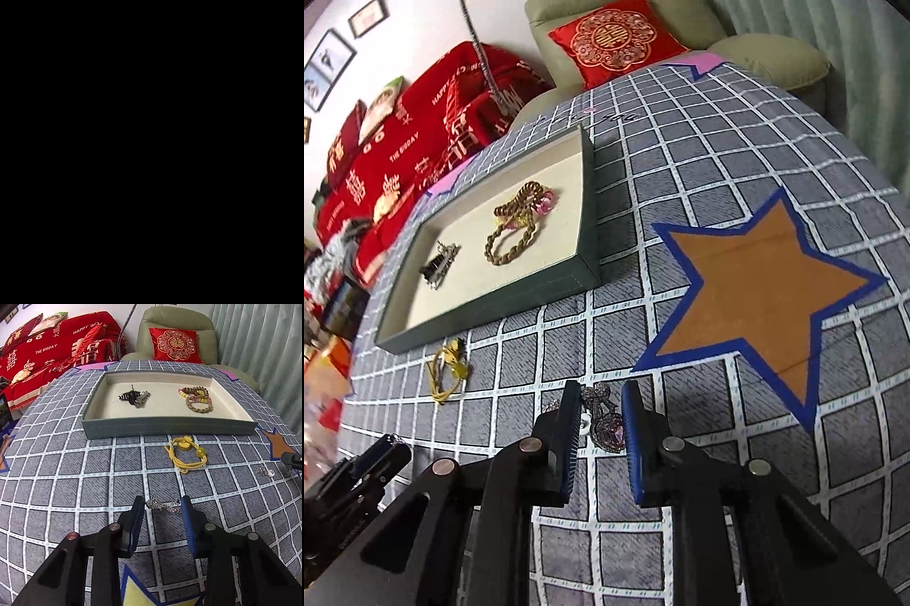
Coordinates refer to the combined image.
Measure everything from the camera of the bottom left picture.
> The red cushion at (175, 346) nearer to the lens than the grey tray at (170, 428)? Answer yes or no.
no
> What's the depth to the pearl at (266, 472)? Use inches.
Roughly 6.9 in from the viewpoint.
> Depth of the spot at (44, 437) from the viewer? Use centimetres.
20.0 cm from the camera.
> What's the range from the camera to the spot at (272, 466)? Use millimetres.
I'd estimate 184 mm.
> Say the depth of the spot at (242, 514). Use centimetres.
I'd estimate 13.3 cm.
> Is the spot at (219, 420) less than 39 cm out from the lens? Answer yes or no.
yes
